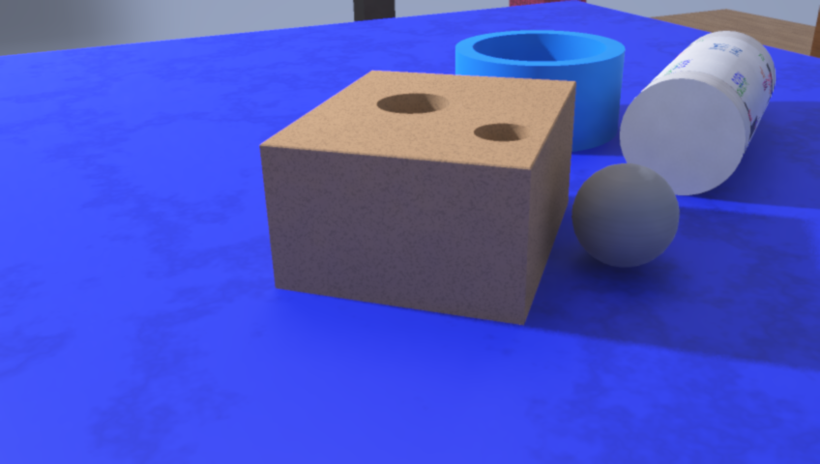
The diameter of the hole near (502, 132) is 2 cm.
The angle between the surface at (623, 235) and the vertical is 1°.
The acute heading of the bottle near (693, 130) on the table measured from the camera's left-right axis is 61°.
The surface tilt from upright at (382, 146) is 90°.
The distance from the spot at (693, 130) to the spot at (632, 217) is 10 cm.
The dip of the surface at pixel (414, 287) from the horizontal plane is 90°.
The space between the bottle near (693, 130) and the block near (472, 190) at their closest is 3 cm.
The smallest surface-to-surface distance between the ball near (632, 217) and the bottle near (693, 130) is 6 cm.
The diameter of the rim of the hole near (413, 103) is 3 cm.
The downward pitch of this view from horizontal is 25°.
